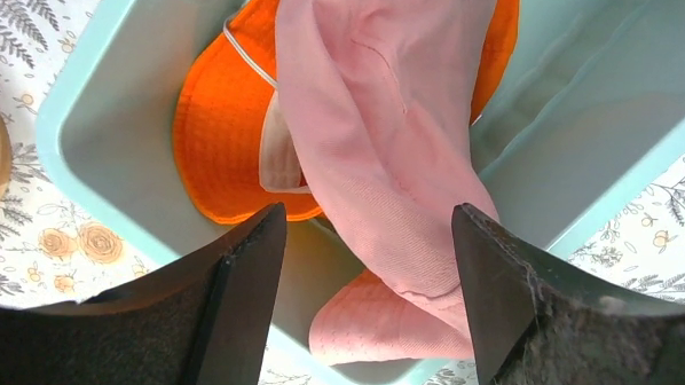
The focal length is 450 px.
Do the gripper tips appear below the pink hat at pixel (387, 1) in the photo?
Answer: yep
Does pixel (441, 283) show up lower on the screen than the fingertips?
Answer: yep
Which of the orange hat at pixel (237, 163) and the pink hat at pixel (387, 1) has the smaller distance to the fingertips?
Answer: pink hat
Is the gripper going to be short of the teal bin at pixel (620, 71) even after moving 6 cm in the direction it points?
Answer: yep
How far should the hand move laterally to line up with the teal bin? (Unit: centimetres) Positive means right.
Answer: 13.7
